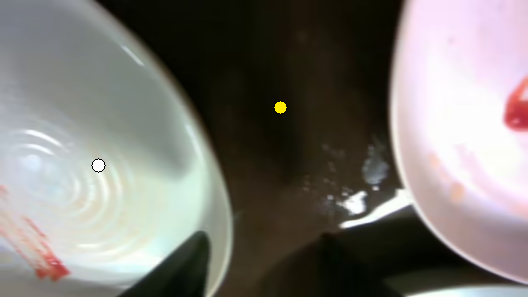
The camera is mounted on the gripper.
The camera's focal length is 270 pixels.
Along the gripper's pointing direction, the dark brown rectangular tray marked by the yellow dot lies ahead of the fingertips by 0.027 metres.
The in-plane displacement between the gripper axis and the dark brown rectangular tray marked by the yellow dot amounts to 0.007 metres right and 0.043 metres up.
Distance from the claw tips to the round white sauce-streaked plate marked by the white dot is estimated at 0.078 metres.
